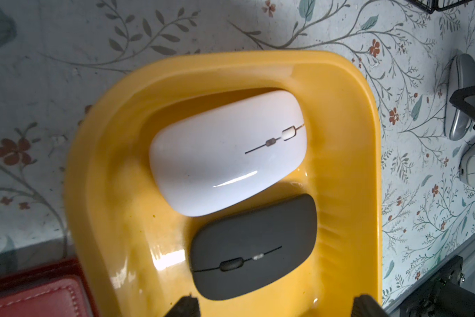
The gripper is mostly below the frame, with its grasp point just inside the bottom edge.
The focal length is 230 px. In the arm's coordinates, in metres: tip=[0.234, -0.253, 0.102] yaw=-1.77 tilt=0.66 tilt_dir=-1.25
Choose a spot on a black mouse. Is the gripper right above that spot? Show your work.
Black mouse: at (248, 248)
Where the gripper would land: (216, 246)
Error right in the image ≈ 0.020 m
Error up in the image ≈ -0.004 m
Image right, in the arm's axes = (cos(yaw), sin(yaw)) = (cos(-1.77), sin(-1.77)) = (-0.198, -0.980)
Image up, in the arm's axes = (-sin(yaw), cos(yaw)) = (0.980, -0.198)
Move = error right * image right + error up * image up = 0.020 * (-0.198, -0.980) + (-0.004) * (0.980, -0.198) = (-0.008, -0.019) m
Goal = tip + move = (0.234, -0.253) + (-0.008, -0.019) = (0.226, -0.272) m
Length of the move = sqrt((-0.008)^2 + (-0.019)^2) = 0.021 m
Lined up (within 0.02 m)? 0.021 >= 0.02, so no
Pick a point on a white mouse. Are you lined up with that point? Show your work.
White mouse: at (220, 155)
Where the gripper would land: (216, 246)
Error right in the image ≈ 0.002 m
Error up in the image ≈ 0.055 m
Image right, in the arm's axes = (cos(yaw), sin(yaw)) = (cos(-1.77), sin(-1.77)) = (-0.198, -0.980)
Image up, in the arm's axes = (-sin(yaw), cos(yaw)) = (0.980, -0.198)
Move = error right * image right + error up * image up = 0.002 * (-0.198, -0.980) + 0.055 * (0.980, -0.198) = (0.054, -0.013) m
Goal = tip + move = (0.234, -0.253) + (0.054, -0.013) = (0.288, -0.266) m
Length of the move = sqrt(0.054^2 + (-0.013)^2) = 0.056 m
Lined up (within 0.02 m)? 0.056 >= 0.02, so no
